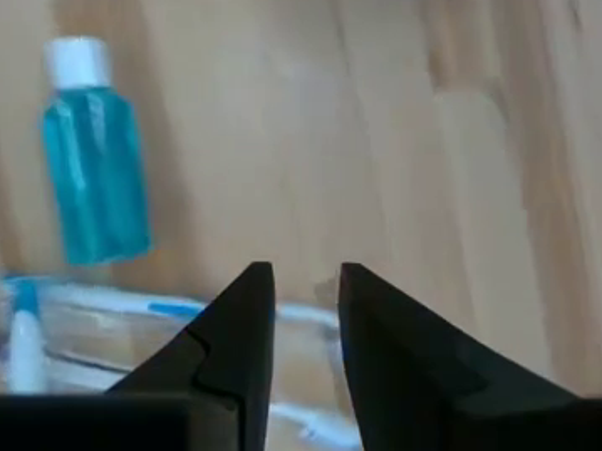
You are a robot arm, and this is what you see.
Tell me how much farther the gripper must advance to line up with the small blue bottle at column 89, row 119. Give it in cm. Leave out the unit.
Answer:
11.8
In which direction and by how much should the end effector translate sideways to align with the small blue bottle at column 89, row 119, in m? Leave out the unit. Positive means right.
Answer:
-0.077
